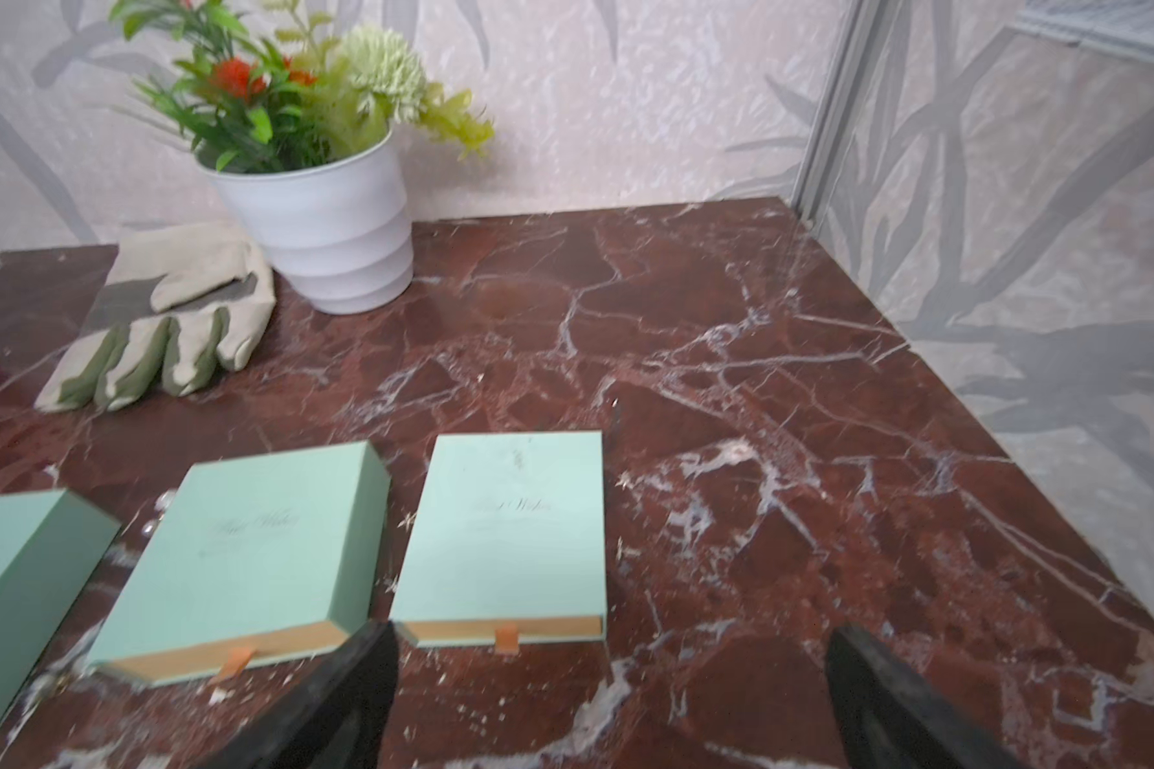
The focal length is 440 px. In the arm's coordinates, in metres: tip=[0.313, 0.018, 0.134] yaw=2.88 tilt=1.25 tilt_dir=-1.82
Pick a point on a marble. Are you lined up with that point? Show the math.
Marble: at (813, 494)
Spot straight below the gripper: (613, 748)
Offset right in the image ≈ 0.121 m
Offset up in the image ≈ 0.117 m
Image right, in the arm's axes = (cos(yaw), sin(yaw)) = (cos(2.88), sin(2.88)) = (-0.966, 0.259)
Image up, in the arm's axes = (-sin(yaw), cos(yaw)) = (-0.259, -0.966)
Move = offset right * image right + offset up * image up = 0.121 * (-0.966, 0.259) + 0.117 * (-0.259, -0.966) = (-0.147, -0.082) m
Goal = tip + move = (0.313, 0.018) + (-0.147, -0.082) = (0.166, -0.064) m
Distance to move = sqrt((-0.147)^2 + (-0.082)^2) = 0.168 m
Lined up (within 0.02 m)? 0.168 >= 0.02, so no
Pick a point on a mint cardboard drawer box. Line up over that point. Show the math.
Mint cardboard drawer box: at (256, 564)
Spot straight below the gripper: (613, 748)
Offset right in the image ≈ -0.162 m
Offset up in the image ≈ 0.054 m
Image right, in the arm's axes = (cos(yaw), sin(yaw)) = (cos(2.88), sin(2.88)) = (-0.966, 0.259)
Image up, in the arm's axes = (-sin(yaw), cos(yaw)) = (-0.259, -0.966)
Move = offset right * image right + offset up * image up = -0.162 * (-0.966, 0.259) + 0.054 * (-0.259, -0.966) = (0.143, -0.094) m
Goal = tip + move = (0.313, 0.018) + (0.143, -0.094) = (0.456, -0.076) m
Distance to move = sqrt(0.143^2 + (-0.094)^2) = 0.171 m
Lined up before the move (within 0.02 m)? 0.171 >= 0.02, so no
